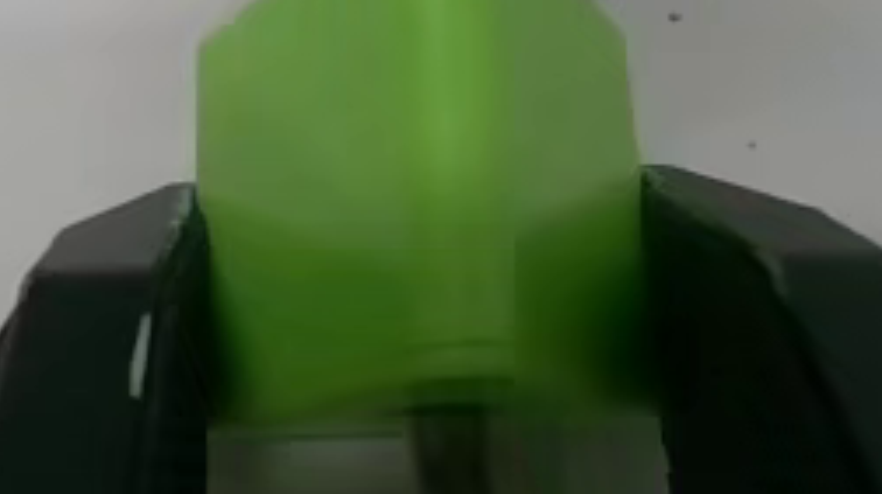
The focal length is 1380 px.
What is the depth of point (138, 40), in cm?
10.5
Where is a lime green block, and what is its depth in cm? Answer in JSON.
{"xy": [411, 159], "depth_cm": 7.7}
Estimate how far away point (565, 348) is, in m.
0.078
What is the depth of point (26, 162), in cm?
10.2
